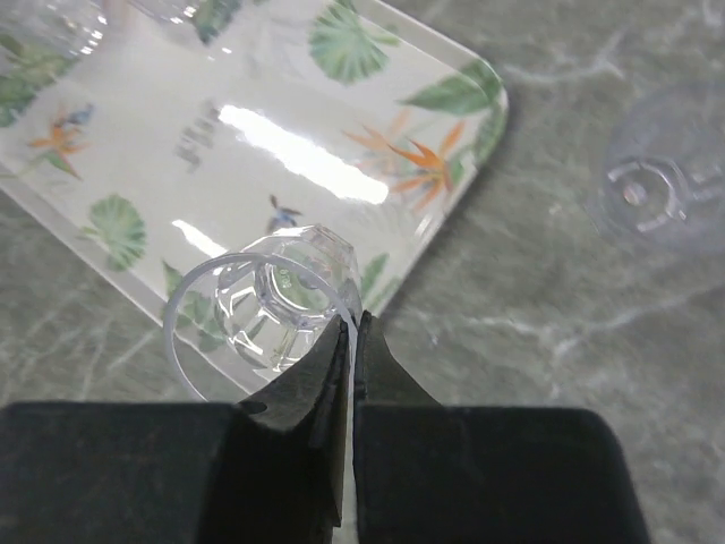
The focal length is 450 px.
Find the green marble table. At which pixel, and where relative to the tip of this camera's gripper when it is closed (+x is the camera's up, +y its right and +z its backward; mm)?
(544, 295), offset (0, 128, -165)

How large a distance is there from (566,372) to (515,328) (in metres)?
0.046

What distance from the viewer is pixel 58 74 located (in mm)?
414

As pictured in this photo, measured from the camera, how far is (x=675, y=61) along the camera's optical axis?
296 millimetres

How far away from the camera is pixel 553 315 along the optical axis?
12.31 inches

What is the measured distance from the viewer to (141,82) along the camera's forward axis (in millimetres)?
389

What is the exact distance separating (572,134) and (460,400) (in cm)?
20.6

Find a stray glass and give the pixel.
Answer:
(666, 181)

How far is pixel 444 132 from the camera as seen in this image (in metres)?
0.328

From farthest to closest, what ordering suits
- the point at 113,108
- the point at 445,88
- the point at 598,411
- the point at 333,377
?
the point at 113,108, the point at 445,88, the point at 598,411, the point at 333,377

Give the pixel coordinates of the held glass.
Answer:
[263,308]

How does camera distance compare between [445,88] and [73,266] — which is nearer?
[445,88]

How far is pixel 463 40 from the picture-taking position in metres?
0.330

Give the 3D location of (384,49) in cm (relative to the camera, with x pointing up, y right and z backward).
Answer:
(16.8, 1.0, -33.8)

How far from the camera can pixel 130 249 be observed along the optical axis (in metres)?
0.391

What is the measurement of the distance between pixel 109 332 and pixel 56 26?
29.2 centimetres

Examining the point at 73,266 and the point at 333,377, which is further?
the point at 73,266

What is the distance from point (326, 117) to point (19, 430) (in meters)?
0.341

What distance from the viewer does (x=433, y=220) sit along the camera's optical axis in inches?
12.95

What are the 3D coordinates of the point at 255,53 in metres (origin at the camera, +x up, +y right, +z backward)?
(0.177, -0.095, -0.363)
